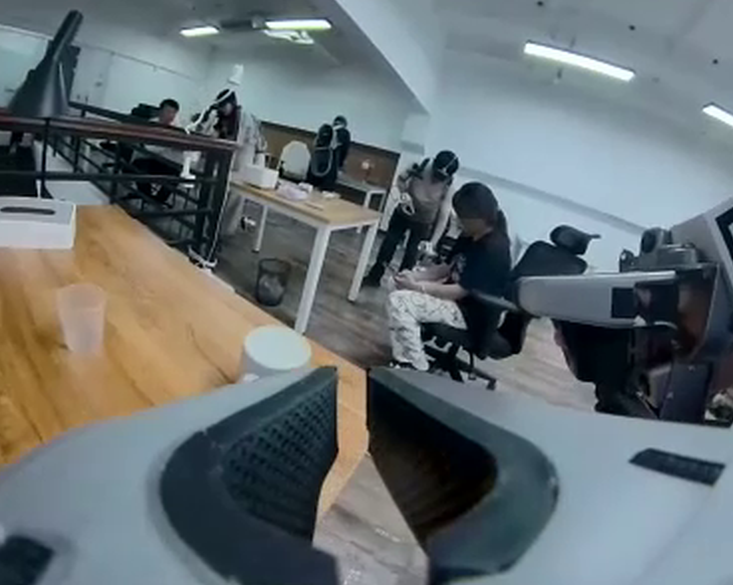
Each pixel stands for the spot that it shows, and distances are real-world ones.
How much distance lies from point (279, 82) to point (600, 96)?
5236mm

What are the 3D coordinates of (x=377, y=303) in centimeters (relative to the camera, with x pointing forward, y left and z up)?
(256.6, -9.2, -9.4)

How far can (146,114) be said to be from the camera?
237.1 cm

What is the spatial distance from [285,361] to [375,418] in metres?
0.258

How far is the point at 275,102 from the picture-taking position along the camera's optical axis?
14.782 ft

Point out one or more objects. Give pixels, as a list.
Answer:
- clear cup [80, 319]

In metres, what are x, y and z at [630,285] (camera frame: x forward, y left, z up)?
(0.148, -0.154, -0.004)

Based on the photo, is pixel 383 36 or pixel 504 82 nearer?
pixel 383 36

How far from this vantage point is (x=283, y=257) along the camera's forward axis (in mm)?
2817

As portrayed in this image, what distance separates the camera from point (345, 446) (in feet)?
1.228

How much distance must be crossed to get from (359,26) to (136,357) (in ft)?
8.203

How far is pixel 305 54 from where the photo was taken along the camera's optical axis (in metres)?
4.064

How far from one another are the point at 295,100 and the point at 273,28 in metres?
1.313

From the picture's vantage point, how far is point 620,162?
322.5 cm

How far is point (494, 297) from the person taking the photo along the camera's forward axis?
4.559 feet

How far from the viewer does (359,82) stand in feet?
13.170

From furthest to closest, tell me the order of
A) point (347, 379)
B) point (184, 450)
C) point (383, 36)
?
point (383, 36) > point (347, 379) > point (184, 450)

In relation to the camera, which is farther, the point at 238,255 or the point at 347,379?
the point at 238,255
